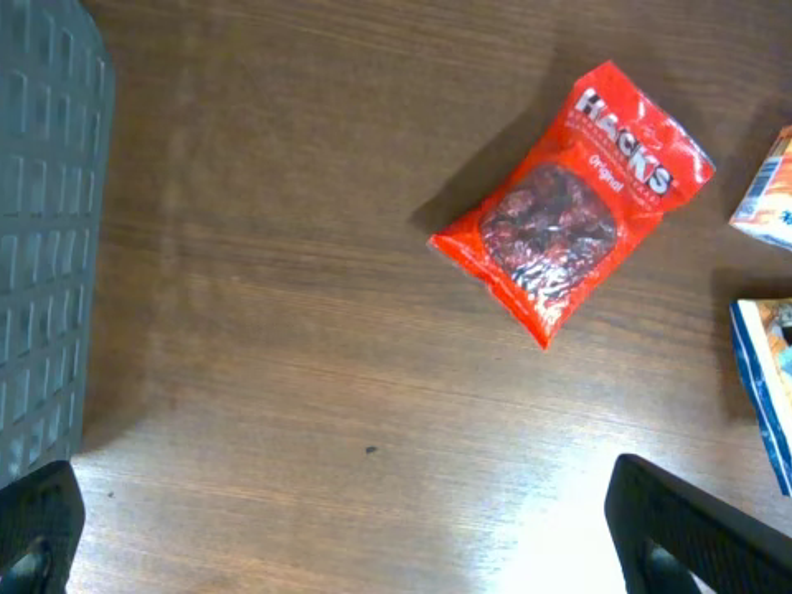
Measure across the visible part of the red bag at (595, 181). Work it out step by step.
Actual span: about 16.0 cm
Edges: (492, 291), (661, 111)
Span in the image = sqrt((661 - 492)^2 + (291 - 111)^2) = 247 px
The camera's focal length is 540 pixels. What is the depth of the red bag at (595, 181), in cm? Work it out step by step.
Distance from the camera = focal length * actual span / span in the image = 540 * 16.0 / 247 = 35.0 cm
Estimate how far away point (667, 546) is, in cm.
7.7
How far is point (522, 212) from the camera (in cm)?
35.1
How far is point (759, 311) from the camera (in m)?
0.36
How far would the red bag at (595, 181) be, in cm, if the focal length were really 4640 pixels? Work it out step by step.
Distance from the camera = focal length * actual span / span in the image = 4640 * 16.0 / 247 = 300.6 cm
